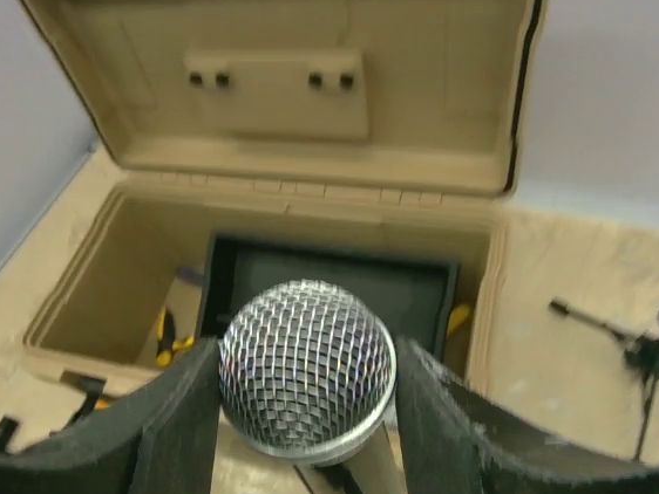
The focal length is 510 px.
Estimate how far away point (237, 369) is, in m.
0.127
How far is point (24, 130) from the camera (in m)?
0.860
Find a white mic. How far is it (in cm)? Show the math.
Position in the image: (310, 363)
Endpoints: (233, 426), (385, 411)
Size in the image = sqrt((385 - 233)**2 + (426 - 411)**2) = 153 px
Real size ~ 3.8 cm
Distance = focal length * real size / size in the image = 510 * 3.8 / 153 = 12.7 cm
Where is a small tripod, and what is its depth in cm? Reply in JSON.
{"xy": [651, 355], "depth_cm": 48.2}
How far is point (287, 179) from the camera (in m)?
0.542
